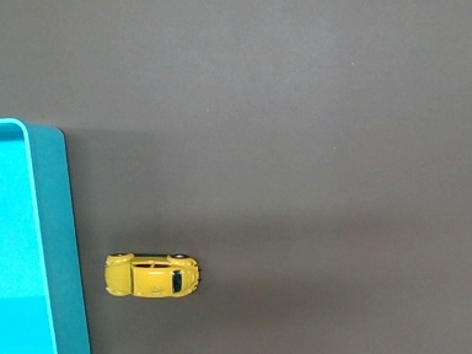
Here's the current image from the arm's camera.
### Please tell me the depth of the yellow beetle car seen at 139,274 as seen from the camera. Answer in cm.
52.4 cm

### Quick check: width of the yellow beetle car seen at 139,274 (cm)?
4.8 cm

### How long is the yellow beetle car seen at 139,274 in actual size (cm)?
10.4 cm

